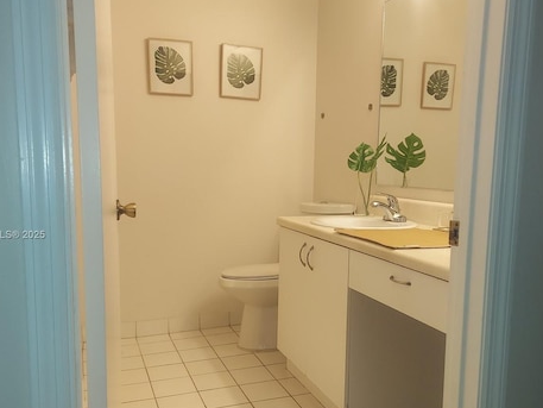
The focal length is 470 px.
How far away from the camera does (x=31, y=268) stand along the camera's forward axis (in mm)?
739

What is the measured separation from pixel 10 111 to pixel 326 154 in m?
2.38

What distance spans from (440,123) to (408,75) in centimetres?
32

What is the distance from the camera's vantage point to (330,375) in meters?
1.77

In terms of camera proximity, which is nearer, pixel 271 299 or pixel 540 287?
pixel 540 287

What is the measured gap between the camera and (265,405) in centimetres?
201

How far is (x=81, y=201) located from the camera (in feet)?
2.78

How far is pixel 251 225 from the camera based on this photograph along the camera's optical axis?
305cm

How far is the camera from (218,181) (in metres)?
2.96

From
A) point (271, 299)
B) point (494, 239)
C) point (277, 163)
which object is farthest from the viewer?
point (277, 163)

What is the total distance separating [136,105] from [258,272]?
3.95ft

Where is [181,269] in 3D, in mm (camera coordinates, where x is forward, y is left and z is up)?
(2934, 567, -413)

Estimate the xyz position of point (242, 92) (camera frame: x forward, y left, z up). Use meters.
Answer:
(2.97, 0.18, 0.69)

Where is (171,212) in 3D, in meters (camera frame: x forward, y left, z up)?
(2.89, 0.61, -0.05)

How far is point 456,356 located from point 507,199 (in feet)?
1.14

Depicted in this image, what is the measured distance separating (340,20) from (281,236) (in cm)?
139

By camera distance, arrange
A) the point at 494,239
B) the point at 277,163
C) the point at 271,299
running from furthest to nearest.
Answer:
the point at 277,163 > the point at 271,299 > the point at 494,239

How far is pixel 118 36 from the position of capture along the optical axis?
2.72 meters

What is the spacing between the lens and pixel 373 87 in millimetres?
2474

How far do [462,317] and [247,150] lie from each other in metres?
2.19

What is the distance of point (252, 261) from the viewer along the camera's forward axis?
10.1 ft

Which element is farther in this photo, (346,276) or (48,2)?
(346,276)

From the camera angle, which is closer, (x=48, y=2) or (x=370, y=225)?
(x=48, y=2)
